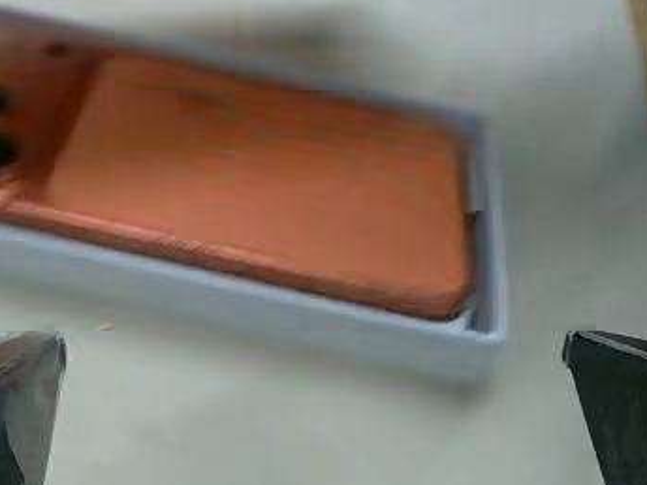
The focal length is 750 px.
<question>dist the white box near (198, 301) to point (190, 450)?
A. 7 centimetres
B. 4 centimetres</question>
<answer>B</answer>
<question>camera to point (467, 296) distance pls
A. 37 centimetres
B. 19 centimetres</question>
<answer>B</answer>
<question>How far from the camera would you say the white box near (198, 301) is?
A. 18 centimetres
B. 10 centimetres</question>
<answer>A</answer>
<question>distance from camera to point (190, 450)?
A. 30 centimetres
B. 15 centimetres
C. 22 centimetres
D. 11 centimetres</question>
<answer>B</answer>
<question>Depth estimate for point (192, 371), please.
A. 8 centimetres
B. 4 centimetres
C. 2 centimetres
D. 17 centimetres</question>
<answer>D</answer>
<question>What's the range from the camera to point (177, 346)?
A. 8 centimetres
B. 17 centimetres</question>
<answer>B</answer>
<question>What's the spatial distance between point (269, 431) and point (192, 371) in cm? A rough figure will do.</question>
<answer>2 centimetres</answer>
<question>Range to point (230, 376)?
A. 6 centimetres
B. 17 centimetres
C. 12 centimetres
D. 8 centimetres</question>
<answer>B</answer>
